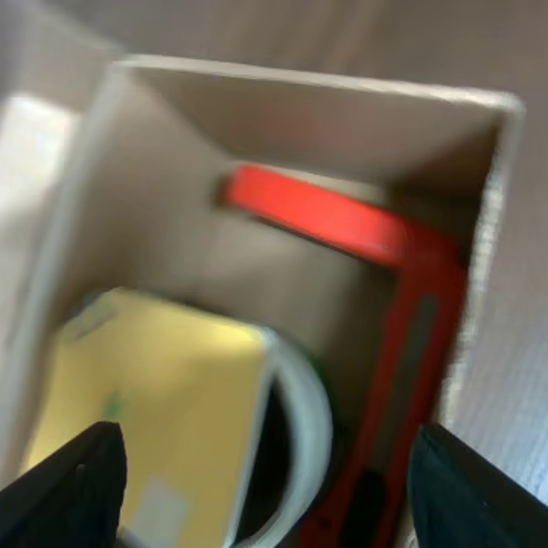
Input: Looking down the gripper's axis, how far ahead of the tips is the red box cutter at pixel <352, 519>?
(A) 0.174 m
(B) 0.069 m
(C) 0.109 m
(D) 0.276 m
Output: (B)
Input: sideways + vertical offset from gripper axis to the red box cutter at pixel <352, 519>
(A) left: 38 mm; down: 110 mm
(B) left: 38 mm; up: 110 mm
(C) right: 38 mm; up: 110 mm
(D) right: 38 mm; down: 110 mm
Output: (D)
